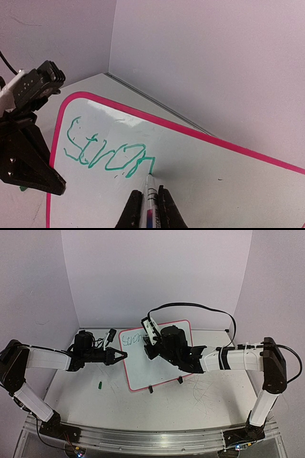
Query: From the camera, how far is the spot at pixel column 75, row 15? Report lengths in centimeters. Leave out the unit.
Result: 48.6
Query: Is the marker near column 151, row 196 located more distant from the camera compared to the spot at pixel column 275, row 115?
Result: No
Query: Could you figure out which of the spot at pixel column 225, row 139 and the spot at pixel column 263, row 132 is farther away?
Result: spot at pixel column 225, row 139
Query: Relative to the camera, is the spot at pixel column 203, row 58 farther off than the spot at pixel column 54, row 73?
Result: Yes
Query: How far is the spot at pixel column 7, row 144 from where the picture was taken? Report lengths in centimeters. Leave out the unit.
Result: 11.5
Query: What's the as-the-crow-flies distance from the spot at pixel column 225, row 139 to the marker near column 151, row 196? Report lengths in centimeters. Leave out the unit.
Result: 54.1
